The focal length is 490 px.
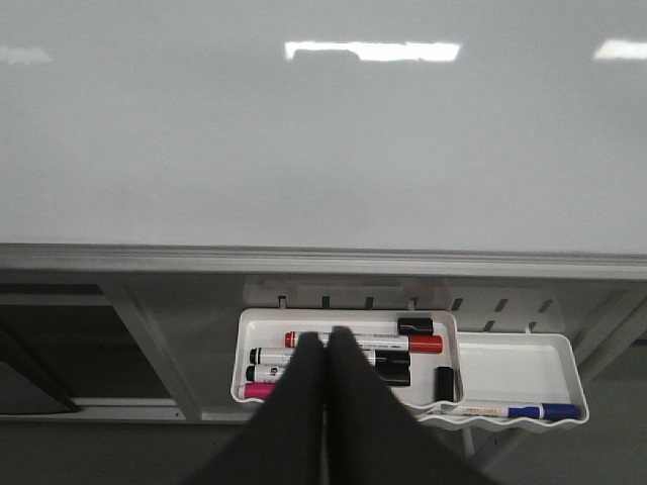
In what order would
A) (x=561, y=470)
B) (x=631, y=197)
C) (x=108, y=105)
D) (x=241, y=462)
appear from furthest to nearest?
(x=561, y=470)
(x=631, y=197)
(x=108, y=105)
(x=241, y=462)

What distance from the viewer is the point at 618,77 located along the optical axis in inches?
11.20

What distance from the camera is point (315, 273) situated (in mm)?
329

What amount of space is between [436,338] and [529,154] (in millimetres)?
206

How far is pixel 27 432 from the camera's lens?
1048 mm

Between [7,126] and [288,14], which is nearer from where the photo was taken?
[288,14]

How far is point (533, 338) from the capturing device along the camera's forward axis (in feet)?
1.592

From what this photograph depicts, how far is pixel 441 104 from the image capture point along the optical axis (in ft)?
0.958

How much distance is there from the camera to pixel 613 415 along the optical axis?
3.213 feet

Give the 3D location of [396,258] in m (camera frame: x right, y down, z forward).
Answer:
(0.046, 0.018, 0.330)

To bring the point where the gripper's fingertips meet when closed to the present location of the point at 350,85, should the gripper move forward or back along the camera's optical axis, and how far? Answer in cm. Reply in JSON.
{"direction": "forward", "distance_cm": 17.1}

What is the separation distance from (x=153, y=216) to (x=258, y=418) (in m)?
0.267

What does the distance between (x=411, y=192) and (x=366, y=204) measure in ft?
0.098

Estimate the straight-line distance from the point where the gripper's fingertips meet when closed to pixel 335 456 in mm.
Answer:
27

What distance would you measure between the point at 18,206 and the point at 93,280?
7.7 cm

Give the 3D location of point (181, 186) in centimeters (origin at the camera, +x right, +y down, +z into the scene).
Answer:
(-9.2, -2.9, 31.3)

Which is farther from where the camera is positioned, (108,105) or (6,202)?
(6,202)

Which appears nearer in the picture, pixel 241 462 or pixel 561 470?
pixel 241 462

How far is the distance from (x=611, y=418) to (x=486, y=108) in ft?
3.100

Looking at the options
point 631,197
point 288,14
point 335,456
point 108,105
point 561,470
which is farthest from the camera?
point 561,470

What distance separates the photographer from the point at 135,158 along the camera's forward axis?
307 millimetres

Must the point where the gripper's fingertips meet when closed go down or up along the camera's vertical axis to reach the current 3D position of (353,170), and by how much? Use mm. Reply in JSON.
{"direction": "up", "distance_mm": 70}

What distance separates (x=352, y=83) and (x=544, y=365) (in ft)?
1.143

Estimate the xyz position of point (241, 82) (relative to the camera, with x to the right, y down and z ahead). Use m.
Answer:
(-0.050, -0.087, 0.289)

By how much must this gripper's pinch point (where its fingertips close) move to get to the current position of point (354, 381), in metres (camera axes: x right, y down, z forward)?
(0.004, -0.005, -0.029)

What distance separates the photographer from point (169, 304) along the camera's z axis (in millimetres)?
444

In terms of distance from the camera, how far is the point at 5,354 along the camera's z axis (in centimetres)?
50.6
